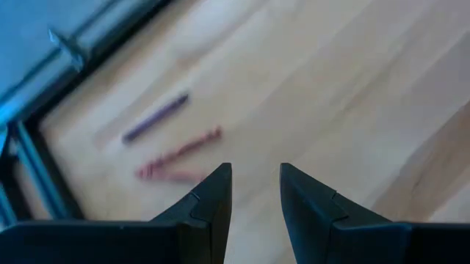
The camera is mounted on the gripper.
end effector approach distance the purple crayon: 17.0 centimetres
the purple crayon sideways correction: 8.7 centimetres to the left
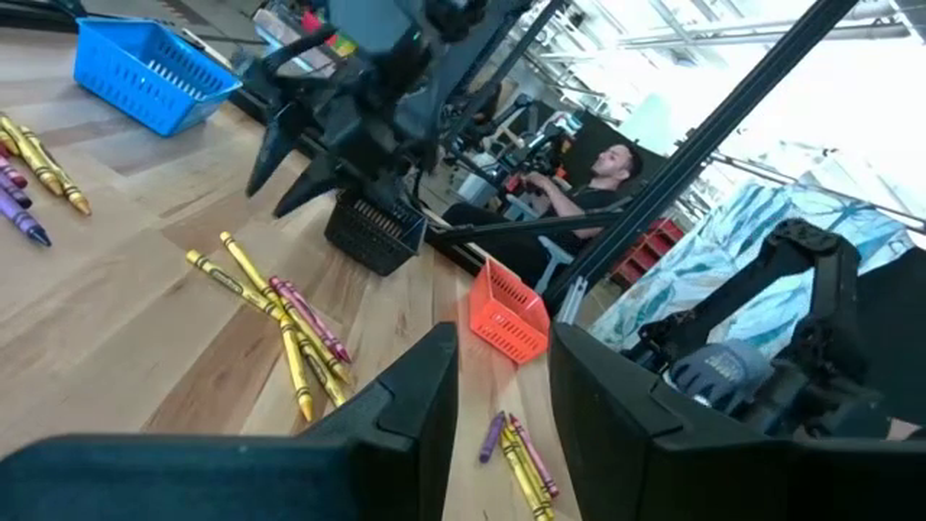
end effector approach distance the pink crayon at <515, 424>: 30.1 centimetres
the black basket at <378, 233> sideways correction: 11.1 centimetres to the left
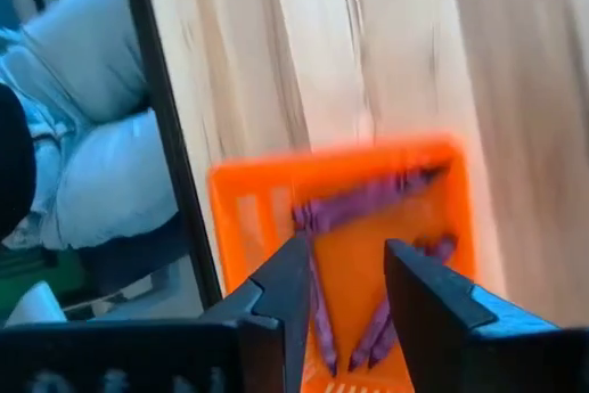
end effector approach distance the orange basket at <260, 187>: 7.3 centimetres
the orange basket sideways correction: 4.1 centimetres to the left
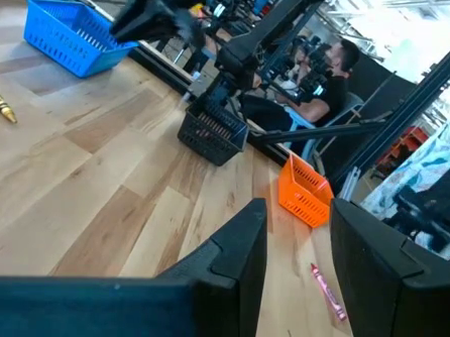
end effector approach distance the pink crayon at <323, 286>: 29.5 centimetres
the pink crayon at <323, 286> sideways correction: 6.4 centimetres to the right
